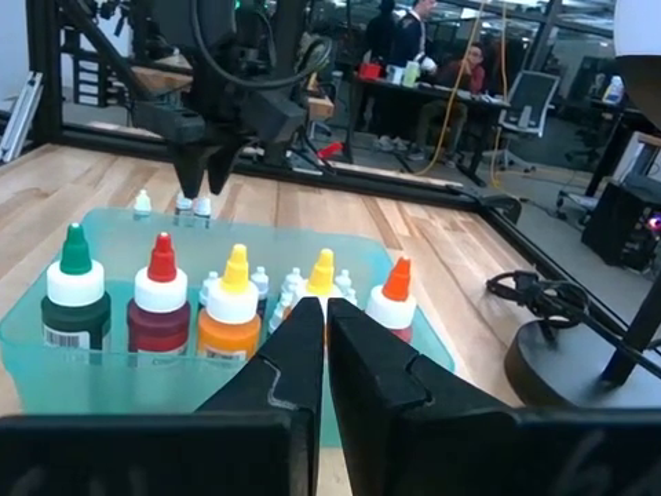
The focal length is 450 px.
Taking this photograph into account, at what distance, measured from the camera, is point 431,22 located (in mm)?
3296

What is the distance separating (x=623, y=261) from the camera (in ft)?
9.483

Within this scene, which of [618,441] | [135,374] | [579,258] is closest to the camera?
[618,441]

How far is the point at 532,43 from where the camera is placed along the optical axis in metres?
3.679

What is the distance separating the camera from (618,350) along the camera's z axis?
0.363 m

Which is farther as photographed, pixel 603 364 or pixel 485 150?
pixel 485 150

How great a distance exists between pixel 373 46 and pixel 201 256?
10.540ft

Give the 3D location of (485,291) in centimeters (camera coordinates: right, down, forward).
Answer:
(17.3, 4.9, 52.1)

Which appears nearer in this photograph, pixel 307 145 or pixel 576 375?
pixel 576 375

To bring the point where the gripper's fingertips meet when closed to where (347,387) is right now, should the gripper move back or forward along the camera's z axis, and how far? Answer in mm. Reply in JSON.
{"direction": "back", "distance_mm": 23}

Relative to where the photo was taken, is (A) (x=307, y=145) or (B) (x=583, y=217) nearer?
(A) (x=307, y=145)

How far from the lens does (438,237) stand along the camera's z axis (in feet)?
2.116

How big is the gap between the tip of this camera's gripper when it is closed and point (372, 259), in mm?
298

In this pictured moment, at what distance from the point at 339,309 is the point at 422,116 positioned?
3751 mm

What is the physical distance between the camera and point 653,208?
274.4 centimetres

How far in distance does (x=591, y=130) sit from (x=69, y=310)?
15.259ft

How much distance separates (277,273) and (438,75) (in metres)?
3.386

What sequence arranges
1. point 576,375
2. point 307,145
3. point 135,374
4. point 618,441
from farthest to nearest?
point 307,145, point 576,375, point 135,374, point 618,441

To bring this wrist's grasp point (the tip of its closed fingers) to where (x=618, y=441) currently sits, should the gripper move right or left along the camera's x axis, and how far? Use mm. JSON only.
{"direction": "right", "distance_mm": 22}

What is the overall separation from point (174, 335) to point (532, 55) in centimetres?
416.3

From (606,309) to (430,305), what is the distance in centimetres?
18.5

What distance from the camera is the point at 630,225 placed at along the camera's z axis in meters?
2.820

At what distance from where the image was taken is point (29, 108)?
2.099ft

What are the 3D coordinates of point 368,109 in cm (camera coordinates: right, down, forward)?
(29.6, -111.7, 365.0)

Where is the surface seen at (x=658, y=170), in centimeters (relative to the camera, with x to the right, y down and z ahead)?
(236.5, -56.3, 343.8)

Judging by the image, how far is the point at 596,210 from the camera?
3.103m

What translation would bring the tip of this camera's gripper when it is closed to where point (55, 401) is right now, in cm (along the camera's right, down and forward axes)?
(-14.1, 6.0, 10.5)
